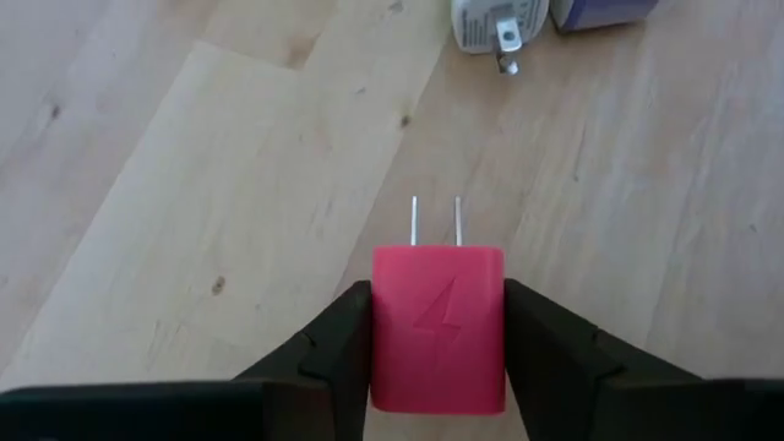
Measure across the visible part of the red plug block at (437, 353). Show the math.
Physical size: about 3.7 cm
Opposite edges: (437, 246), (437, 413)
Size in pixels = 413 - 246 = 167 px
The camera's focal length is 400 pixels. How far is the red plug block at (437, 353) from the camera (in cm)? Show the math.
Distance = focal length * physical size / size in pixels = 400 * 3.7 / 167 = 8.9 cm
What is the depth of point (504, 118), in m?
0.138
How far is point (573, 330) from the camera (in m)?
0.073
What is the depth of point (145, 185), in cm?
14.4
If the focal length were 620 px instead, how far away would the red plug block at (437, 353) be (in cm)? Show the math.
Distance = focal length * physical size / size in pixels = 620 * 3.7 / 167 = 13.7 cm
